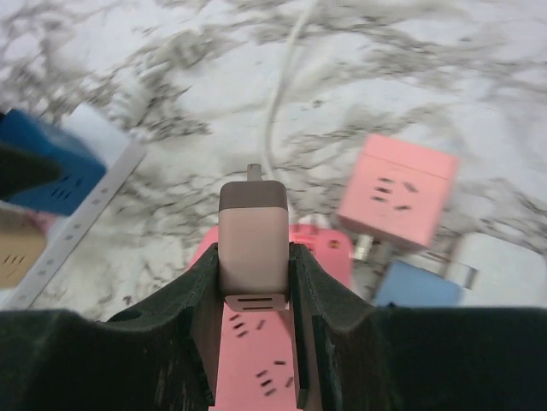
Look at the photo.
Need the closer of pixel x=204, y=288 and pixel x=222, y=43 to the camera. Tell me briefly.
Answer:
Closer: pixel x=204, y=288
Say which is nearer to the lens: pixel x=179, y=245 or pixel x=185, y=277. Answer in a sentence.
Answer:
Pixel x=185, y=277 is the nearer one.
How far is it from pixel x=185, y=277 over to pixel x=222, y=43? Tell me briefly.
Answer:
About 29.8cm, straight-line.
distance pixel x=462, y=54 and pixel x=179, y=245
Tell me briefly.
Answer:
Somewhere around 28.9cm.
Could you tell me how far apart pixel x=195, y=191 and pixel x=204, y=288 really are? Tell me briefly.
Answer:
Just about 21.9cm.
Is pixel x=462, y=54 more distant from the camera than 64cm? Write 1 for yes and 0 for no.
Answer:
0
